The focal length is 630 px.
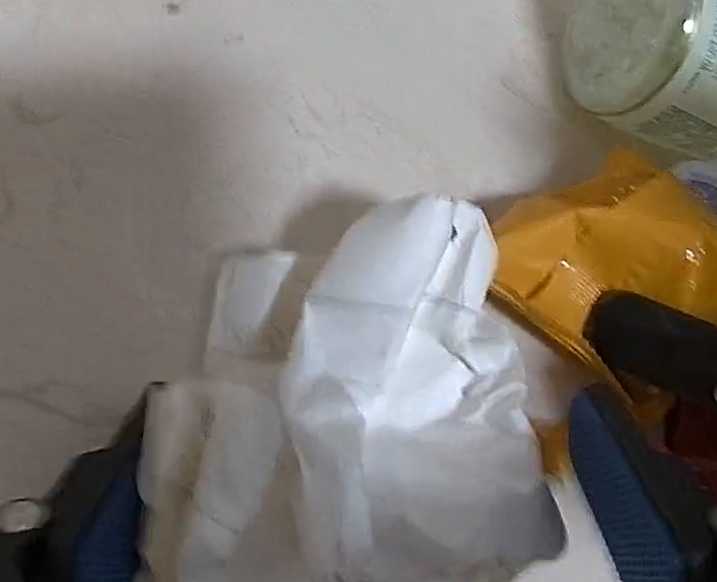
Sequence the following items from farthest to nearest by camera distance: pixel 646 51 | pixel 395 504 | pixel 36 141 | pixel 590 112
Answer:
pixel 590 112 → pixel 646 51 → pixel 36 141 → pixel 395 504

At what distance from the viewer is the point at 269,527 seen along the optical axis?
99 millimetres

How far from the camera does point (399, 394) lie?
104mm

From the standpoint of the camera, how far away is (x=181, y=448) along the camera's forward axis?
0.334 feet

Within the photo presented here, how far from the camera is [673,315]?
13.0 cm

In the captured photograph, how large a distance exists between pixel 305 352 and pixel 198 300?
4.0 cm

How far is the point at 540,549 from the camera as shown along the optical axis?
4.04 inches

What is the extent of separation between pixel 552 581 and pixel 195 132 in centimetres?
14.1

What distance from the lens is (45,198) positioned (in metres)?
0.130

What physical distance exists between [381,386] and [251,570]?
0.039 m

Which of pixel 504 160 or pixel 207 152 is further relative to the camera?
pixel 504 160

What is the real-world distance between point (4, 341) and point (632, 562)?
12.5 centimetres

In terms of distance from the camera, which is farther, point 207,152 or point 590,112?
point 590,112

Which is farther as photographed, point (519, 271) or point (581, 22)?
point (581, 22)

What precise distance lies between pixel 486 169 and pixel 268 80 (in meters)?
0.066

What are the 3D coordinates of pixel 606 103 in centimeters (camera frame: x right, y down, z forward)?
(7.5, -5.5, 17.3)

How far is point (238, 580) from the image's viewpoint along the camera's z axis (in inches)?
3.79

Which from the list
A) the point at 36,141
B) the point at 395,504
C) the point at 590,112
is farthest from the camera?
the point at 590,112

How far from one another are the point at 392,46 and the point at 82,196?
0.101 meters

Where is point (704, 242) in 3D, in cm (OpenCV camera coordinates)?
(8.6, -1.0, 13.9)

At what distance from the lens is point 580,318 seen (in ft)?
0.465

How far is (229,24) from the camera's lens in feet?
0.532

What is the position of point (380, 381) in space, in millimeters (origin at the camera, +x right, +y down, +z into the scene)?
(4, 15, 104)
